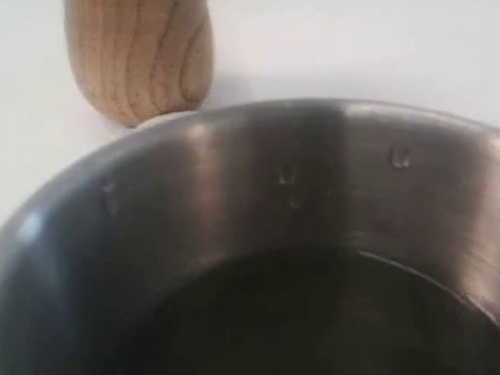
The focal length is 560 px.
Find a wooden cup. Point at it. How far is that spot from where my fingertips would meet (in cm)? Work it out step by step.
Where the fingertips would meet: pixel (324, 362), depth ≈ 12.0 cm
Wooden cup: pixel (138, 39), depth ≈ 27.4 cm
Ahead = object depth - fingertip depth = 27.4 - 12.0 = 15.4 cm
Right of the fingertips ≈ -8.8 cm
Down from the fingertips ≈ -11.6 cm
Straight-line distance = √(ahead² + right² + down²) = √(15.4² + (-8.8)² + (-11.6)²) = 21.2 cm
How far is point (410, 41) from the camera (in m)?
0.435
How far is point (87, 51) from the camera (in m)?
0.283
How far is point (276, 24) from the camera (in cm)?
44.1
